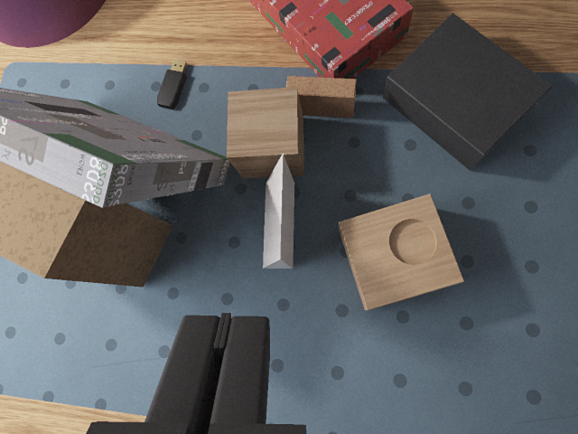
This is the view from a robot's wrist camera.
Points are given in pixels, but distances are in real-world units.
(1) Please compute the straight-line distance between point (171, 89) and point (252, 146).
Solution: 5 in
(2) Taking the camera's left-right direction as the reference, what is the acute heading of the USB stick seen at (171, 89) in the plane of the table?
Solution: 75°
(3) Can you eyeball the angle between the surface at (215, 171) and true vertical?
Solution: 0°
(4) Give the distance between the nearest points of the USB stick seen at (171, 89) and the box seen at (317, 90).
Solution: 4 in
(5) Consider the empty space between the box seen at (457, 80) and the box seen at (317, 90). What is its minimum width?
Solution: 1 in
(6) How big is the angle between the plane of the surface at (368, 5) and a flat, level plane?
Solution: 0°
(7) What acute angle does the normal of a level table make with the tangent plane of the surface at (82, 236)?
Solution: 0°
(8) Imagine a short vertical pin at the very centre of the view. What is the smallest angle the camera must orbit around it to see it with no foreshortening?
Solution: 76°
